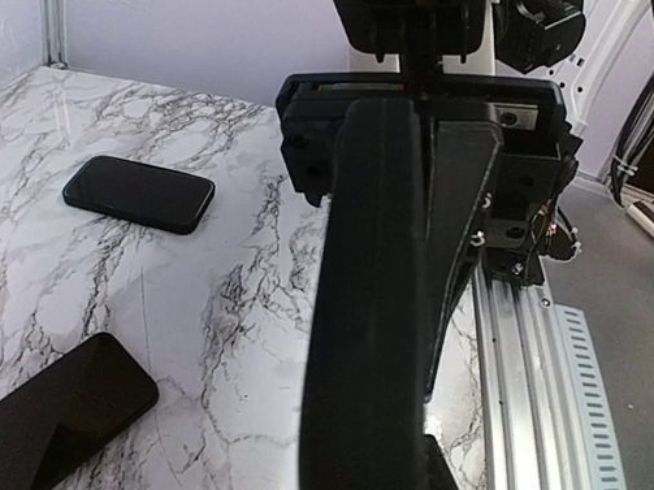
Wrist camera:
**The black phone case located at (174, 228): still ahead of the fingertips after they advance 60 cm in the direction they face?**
nope

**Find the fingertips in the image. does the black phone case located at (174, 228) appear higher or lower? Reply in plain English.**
The black phone case located at (174, 228) is higher in the image.

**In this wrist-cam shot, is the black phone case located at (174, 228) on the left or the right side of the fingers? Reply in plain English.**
Left, judging by the image.

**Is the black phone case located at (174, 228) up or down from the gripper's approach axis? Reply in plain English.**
Move the gripper down.

